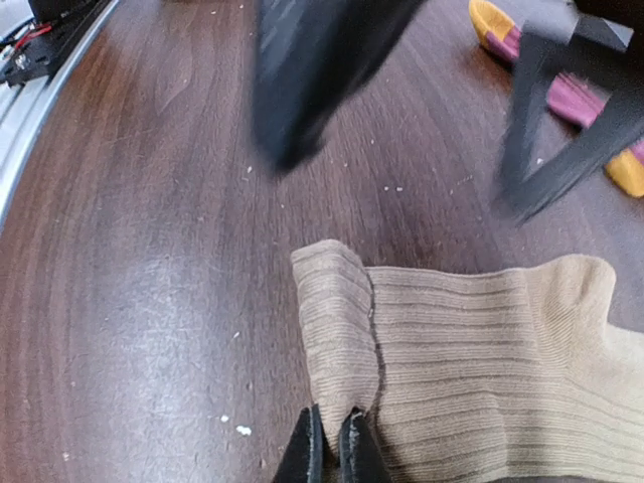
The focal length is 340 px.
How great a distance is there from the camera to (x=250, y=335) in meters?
0.109

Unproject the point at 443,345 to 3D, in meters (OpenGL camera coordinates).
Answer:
(0.041, -0.038, -0.113)

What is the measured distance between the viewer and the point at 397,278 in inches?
4.85

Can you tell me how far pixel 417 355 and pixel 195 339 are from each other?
0.249 feet

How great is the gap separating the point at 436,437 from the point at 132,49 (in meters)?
0.276

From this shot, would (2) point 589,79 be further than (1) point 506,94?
No

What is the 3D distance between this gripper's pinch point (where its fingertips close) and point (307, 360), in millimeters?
23

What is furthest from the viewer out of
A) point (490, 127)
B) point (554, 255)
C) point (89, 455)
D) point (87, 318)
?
point (490, 127)

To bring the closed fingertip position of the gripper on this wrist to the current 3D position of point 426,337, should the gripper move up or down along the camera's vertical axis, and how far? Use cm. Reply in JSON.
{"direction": "up", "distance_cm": 2.0}

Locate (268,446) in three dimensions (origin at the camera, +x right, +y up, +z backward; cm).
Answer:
(-1.8, -6.5, -9.3)

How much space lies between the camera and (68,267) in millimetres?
113

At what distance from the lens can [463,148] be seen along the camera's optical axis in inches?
6.29

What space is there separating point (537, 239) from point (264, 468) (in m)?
0.146

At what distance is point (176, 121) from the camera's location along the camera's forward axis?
153 millimetres

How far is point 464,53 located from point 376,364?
0.725 ft

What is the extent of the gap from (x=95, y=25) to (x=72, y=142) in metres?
0.160

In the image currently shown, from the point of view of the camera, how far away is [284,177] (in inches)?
5.55

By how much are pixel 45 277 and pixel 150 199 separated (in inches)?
2.30

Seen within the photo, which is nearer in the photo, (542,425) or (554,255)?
(542,425)

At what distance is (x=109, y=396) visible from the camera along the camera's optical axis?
93 millimetres

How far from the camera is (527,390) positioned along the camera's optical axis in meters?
0.104

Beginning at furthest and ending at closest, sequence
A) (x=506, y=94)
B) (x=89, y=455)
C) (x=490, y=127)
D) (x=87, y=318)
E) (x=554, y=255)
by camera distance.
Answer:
(x=506, y=94) > (x=490, y=127) > (x=554, y=255) > (x=87, y=318) > (x=89, y=455)

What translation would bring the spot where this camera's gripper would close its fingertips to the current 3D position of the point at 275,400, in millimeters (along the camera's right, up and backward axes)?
(-18, 3, -8)

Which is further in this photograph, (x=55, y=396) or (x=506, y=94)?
(x=506, y=94)

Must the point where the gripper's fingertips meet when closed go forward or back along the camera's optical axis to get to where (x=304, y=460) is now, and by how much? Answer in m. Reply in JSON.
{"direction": "back", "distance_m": 0.028}

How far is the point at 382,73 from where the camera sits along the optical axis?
184 millimetres

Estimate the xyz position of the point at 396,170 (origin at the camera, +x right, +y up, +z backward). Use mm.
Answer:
(31, 31, -148)
